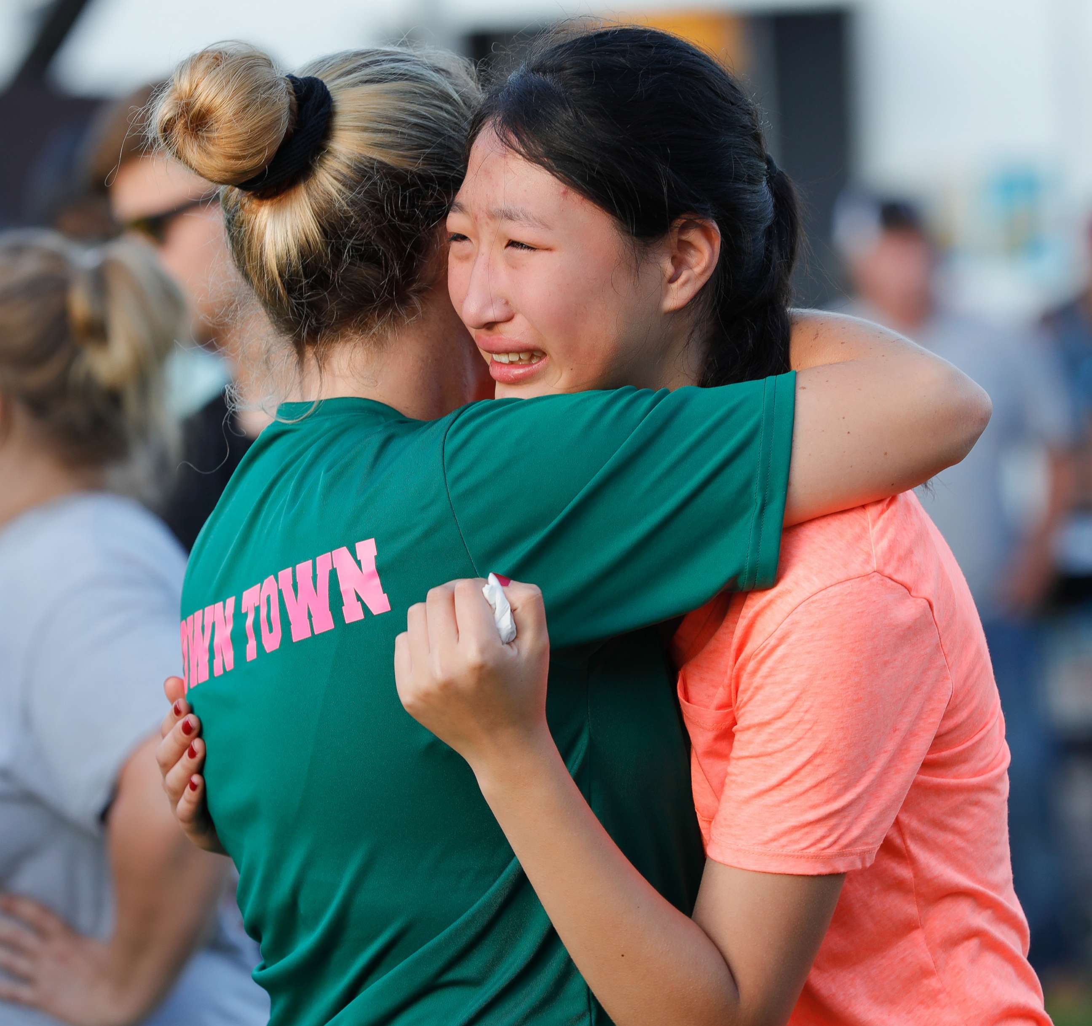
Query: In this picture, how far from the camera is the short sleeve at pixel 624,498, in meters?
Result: Approximately 1.29 m.
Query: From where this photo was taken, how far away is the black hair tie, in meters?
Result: Approximately 1.41 m.
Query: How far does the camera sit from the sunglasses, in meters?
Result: Approximately 2.32 m.
